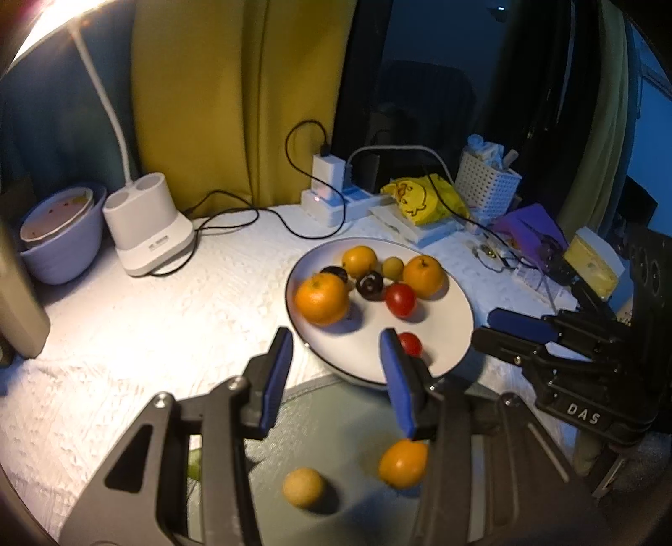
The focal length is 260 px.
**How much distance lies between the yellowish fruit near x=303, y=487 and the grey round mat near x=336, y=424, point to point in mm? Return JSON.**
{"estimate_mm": 58}

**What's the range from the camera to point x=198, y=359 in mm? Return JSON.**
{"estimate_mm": 181}

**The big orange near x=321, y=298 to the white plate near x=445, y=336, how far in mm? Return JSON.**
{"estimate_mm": 122}

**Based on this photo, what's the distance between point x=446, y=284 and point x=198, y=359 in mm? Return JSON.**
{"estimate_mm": 252}

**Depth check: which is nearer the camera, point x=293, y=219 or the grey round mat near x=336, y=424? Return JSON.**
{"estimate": "grey round mat near x=336, y=424"}

